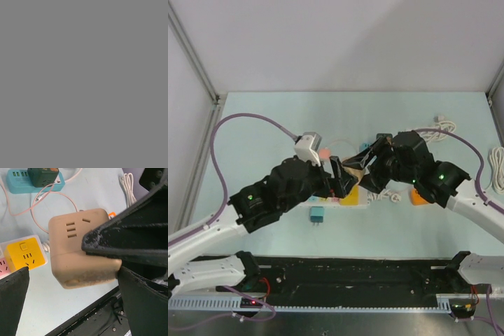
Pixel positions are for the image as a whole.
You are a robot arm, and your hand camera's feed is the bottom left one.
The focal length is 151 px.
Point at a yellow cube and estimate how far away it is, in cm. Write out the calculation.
Pixel: (24, 254)
Edge pixels: (20, 240), (29, 269)
Apparent size = √((29 - 20)² + (269 - 240)²) = 30 px
Actual size ≈ 5.9 cm
Depth = focal length · actual size / apparent size = 151 · 5.9 / 30 = 29.7 cm
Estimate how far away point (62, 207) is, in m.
0.468
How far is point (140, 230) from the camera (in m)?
0.112
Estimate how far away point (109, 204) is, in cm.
58.5
